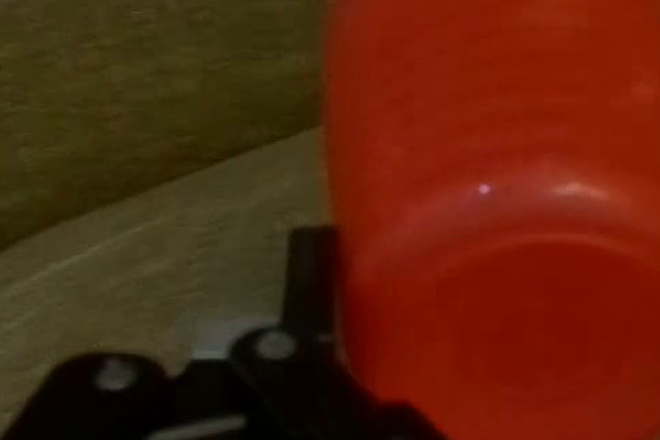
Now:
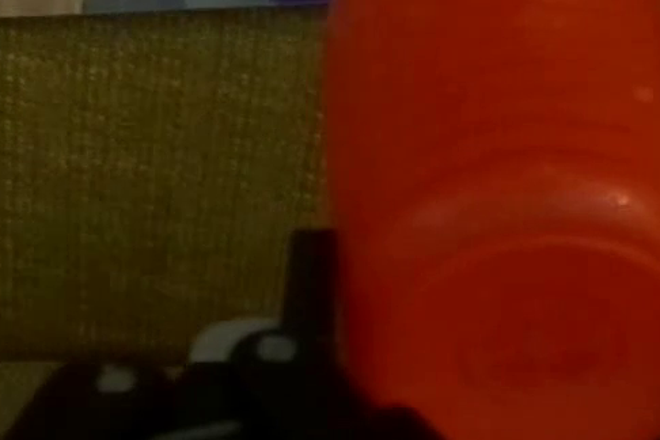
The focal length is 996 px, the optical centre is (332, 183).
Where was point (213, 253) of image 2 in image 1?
out of view
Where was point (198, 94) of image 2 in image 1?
out of view
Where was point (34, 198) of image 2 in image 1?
out of view
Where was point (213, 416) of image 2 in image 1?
on the gripper
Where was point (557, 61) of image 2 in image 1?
moved
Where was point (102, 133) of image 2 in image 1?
out of view
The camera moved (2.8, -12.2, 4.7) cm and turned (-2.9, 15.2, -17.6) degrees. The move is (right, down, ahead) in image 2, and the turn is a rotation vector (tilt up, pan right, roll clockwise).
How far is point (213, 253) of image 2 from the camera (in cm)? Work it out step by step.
Same point in image 1: out of view, so can't triangulate
Depth ≈ 33.9 cm
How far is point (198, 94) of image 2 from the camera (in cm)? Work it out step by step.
Same point in image 1: out of view, so can't triangulate
Depth ≈ 32.2 cm
